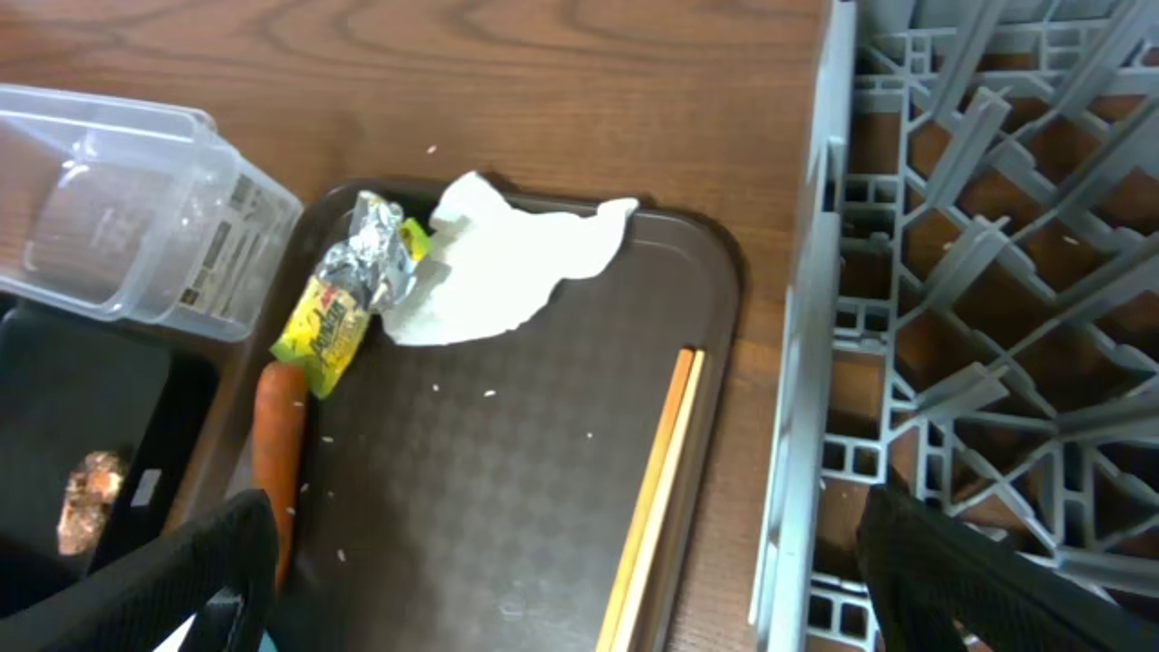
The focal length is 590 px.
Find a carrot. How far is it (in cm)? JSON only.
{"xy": [279, 404], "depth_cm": 35.1}
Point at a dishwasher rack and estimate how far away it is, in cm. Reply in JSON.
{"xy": [948, 64], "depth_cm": 27.7}
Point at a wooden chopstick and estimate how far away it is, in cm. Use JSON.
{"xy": [685, 355], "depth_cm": 30.9}
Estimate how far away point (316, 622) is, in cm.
33.0
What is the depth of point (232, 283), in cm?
37.6
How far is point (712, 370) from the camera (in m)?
0.302
